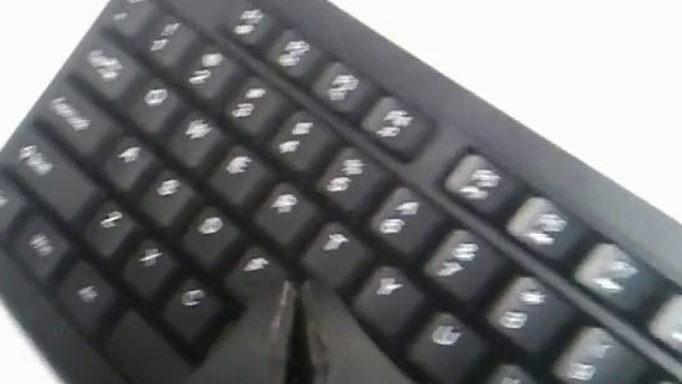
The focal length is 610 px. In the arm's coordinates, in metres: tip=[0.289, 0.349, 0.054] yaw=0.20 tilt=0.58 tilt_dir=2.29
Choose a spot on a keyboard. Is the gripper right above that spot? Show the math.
Keyboard: pixel (230, 141)
Going straight down, the gripper lands at: (345, 332)
Offset right in the image ≈ -0.037 m
Offset up in the image ≈ 0.055 m
Image right, in the arm's axes = (cos(yaw), sin(yaw)) = (cos(0.20), sin(0.20)) = (0.980, 0.199)
Image up, in the arm's axes = (-sin(yaw), cos(yaw)) = (-0.199, 0.980)
Move = offset right * image right + offset up * image up = -0.037 * (0.980, 0.199) + 0.055 * (-0.199, 0.980) = (-0.047, 0.047) m
Target = tip + move = (0.289, 0.349) + (-0.047, 0.047) = (0.242, 0.396) m
Length of the move = sqrt((-0.047)^2 + 0.047^2) = 0.066 m
Lined up (within 0.02 m)? 0.066 >= 0.02, so no
